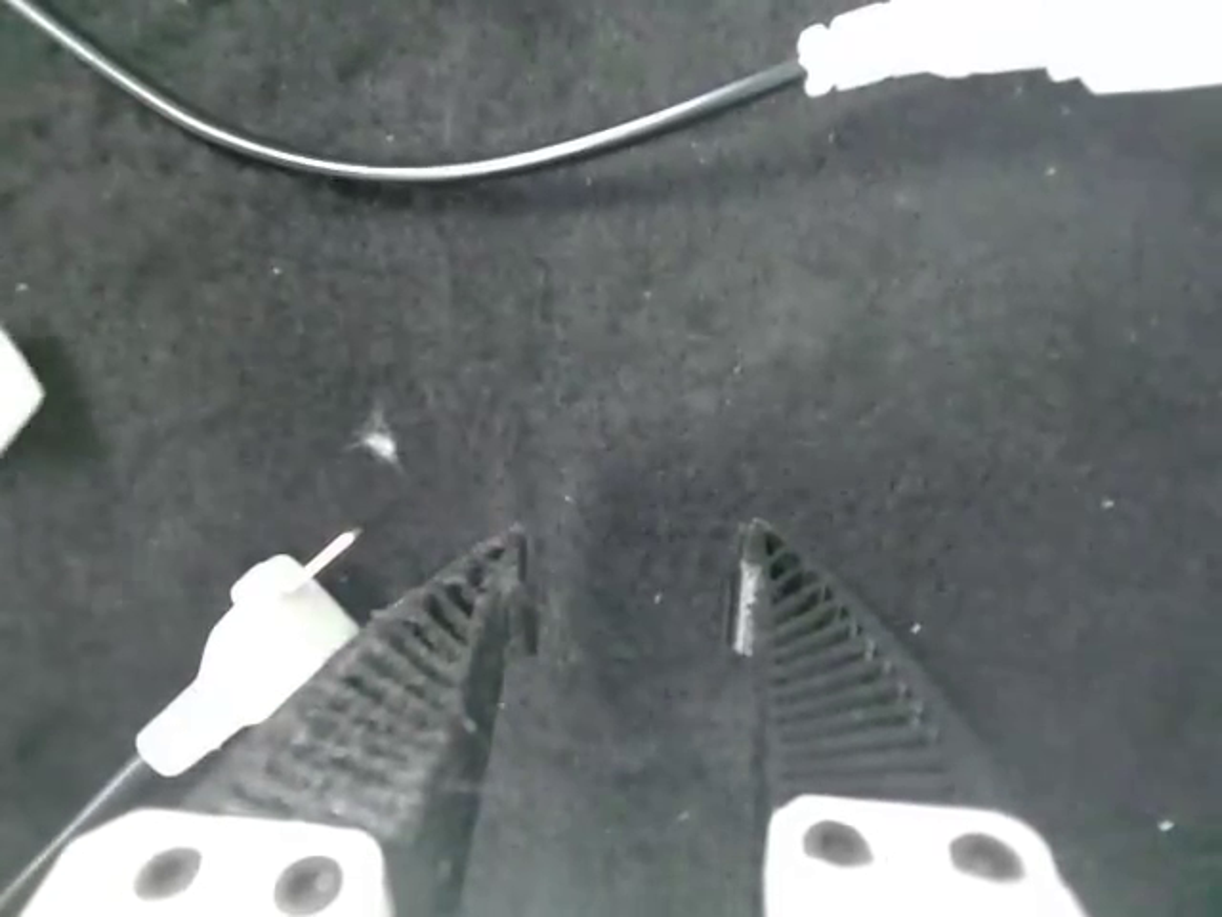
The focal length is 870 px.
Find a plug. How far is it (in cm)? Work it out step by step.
Position in the image: (247, 660)
Edges: (139, 757), (319, 585)
Size in pixels = sqrt((319 - 139)^2 + (757 - 585)^2) = 249 px
Actual size ≈ 4.0 cm
Depth = focal length * actual size / size in pixels = 870 * 4.0 / 249 = 14.0 cm
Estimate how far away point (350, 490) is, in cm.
13.5
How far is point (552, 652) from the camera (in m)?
0.134
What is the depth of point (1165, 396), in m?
0.122
